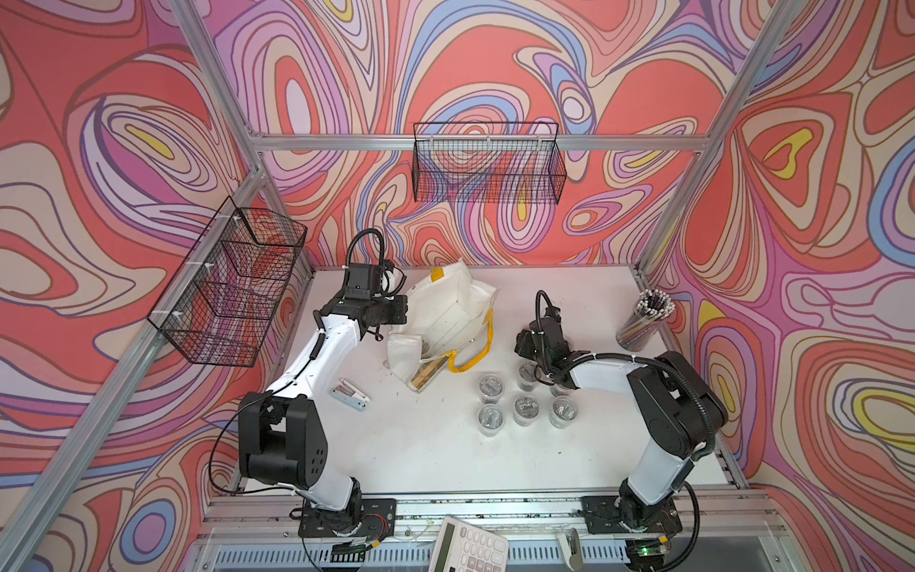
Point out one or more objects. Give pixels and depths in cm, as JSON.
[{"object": "silver stapler", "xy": [347, 394], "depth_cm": 90.5}, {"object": "pencil holder with pencils", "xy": [638, 330], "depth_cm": 95.3}]
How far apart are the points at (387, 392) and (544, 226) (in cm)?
71.2
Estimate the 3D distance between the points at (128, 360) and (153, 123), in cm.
42.7
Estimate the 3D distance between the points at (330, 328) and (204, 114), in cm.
60.7
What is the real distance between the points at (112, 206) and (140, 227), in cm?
5.7
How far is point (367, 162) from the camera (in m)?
0.97
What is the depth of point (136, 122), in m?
0.60
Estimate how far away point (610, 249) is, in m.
1.22
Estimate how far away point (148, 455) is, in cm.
62.7
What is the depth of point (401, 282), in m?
0.75
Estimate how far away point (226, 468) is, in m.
0.83
